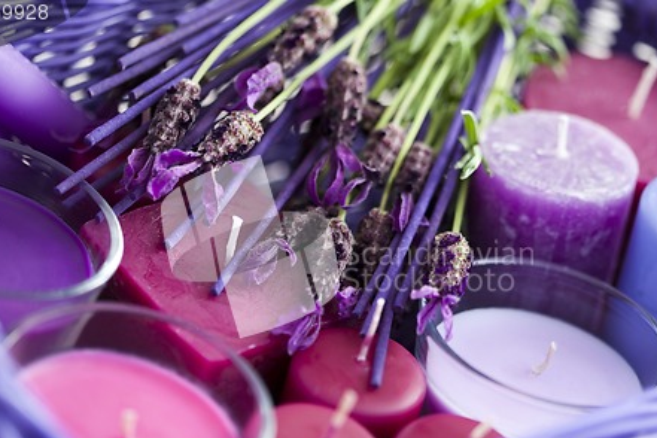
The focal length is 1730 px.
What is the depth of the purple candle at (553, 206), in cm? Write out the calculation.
Endpoints: (472, 176), (628, 215)
True span ≈ 5.3 cm
Apparent span = √((628 − 472)² + (215 − 176)²) = 161 px
Distance = focal length × true span / apparent span = 1730 × 5.3 / 161 = 57.0 cm
